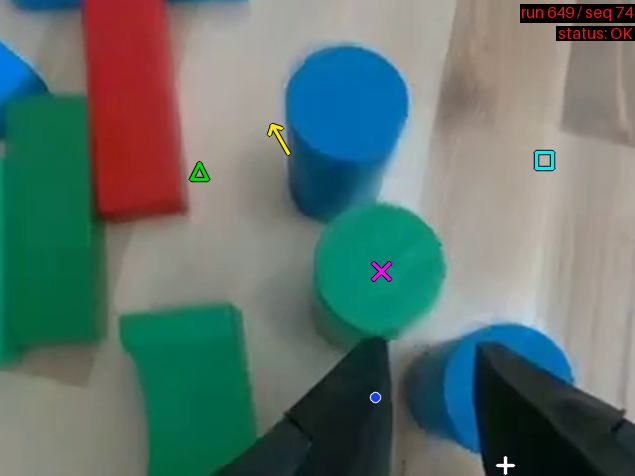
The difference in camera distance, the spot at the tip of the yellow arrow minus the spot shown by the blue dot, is 0.128 m.
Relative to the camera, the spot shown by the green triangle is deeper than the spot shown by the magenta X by 0.067 m.
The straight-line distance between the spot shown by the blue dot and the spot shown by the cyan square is 0.151 m.
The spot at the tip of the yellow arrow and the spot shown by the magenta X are 0.088 m apart.
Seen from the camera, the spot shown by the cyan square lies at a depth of 0.208 m.
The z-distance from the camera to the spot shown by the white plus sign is 0.089 m.
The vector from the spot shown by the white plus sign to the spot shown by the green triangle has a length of 0.146 m.
